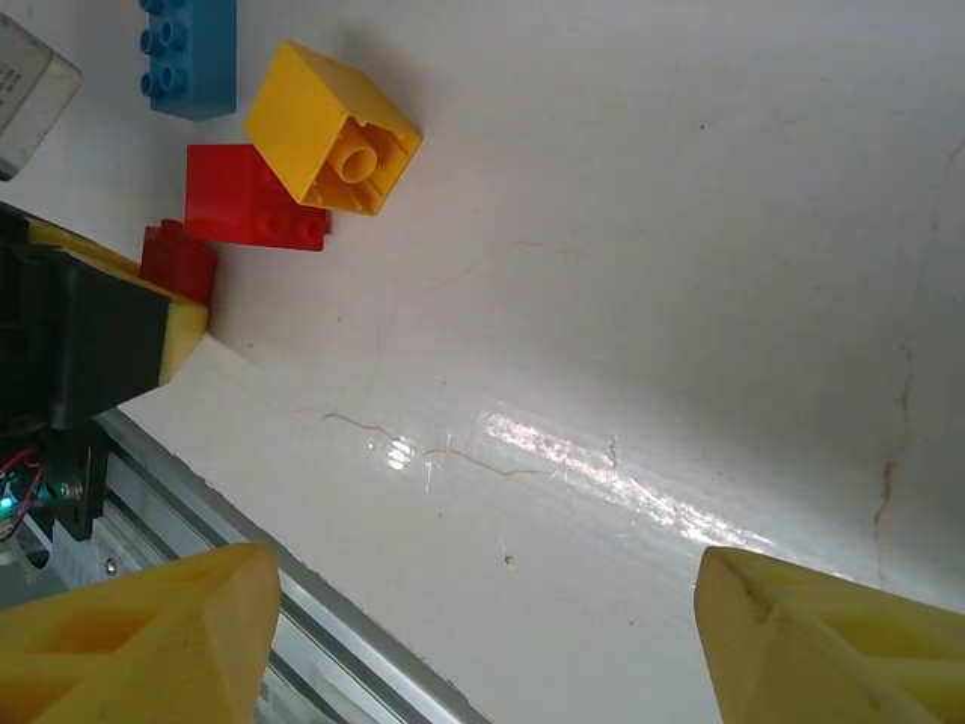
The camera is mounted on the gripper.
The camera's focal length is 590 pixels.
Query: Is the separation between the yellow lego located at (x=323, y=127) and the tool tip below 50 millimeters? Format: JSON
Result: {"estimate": false}
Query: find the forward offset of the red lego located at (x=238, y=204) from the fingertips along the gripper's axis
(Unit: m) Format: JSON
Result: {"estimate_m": 0.122}
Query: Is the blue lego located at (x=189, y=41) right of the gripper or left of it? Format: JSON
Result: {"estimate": "left"}
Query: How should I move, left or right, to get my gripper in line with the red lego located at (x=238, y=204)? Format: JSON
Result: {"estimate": "left"}
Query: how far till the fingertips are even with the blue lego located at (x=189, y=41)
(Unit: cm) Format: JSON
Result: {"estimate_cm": 18.2}
